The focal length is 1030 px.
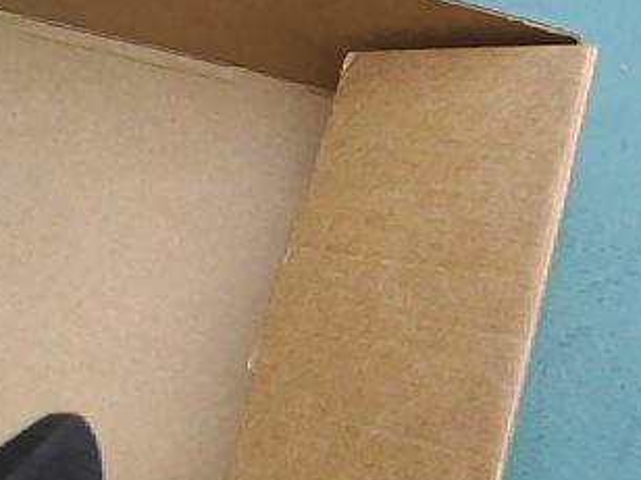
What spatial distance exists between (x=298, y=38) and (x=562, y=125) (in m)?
0.12

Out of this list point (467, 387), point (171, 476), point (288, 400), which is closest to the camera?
point (467, 387)

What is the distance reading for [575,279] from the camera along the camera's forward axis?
39.6 centimetres

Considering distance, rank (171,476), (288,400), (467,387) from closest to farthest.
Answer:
(467,387) → (288,400) → (171,476)

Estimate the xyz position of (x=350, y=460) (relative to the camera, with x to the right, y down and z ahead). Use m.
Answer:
(0.009, 0.062, 0.293)

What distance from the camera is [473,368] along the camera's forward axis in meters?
0.28

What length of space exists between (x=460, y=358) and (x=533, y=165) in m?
0.06

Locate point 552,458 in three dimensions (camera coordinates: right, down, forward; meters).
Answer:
(0.087, 0.082, 0.381)

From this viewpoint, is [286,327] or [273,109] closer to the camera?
[286,327]

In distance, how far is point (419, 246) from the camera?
309mm

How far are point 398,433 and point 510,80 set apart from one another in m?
0.11

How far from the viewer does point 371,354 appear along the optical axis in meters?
0.30

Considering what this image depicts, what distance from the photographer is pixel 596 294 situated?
394 mm

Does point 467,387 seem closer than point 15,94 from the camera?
Yes

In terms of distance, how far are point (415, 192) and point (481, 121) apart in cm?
3.0

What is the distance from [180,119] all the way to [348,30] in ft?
0.31

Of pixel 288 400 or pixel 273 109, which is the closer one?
pixel 288 400

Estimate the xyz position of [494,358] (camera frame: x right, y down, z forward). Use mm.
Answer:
(47, 32, 274)

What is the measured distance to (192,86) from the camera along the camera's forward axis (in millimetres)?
428

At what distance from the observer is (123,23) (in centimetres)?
41.7

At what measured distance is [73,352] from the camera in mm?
404

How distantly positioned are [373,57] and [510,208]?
0.10m

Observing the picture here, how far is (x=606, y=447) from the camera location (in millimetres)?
380
